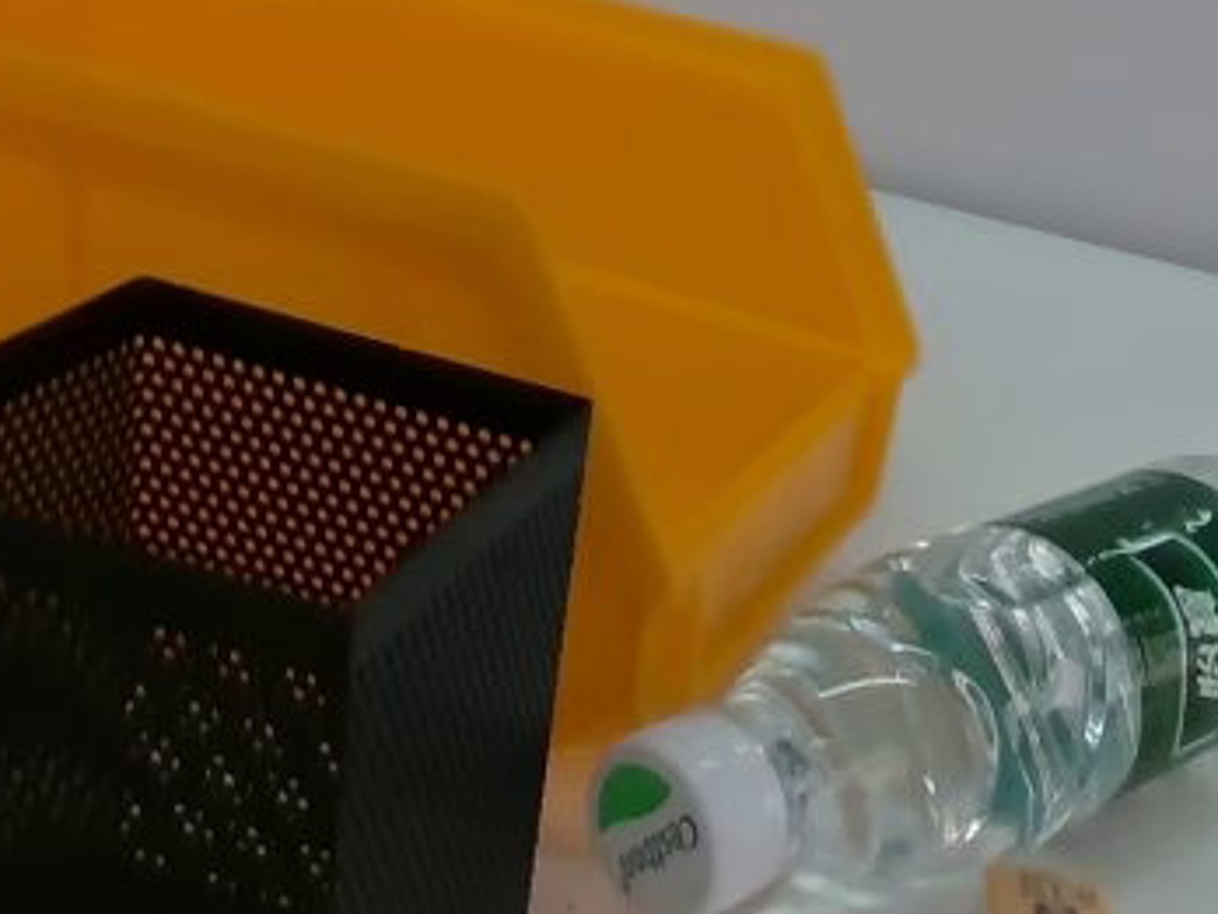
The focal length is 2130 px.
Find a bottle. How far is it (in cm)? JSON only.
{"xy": [985, 691], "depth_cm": 37.2}
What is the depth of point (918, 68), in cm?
79.3
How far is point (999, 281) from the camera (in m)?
0.72
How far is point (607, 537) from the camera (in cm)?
35.1
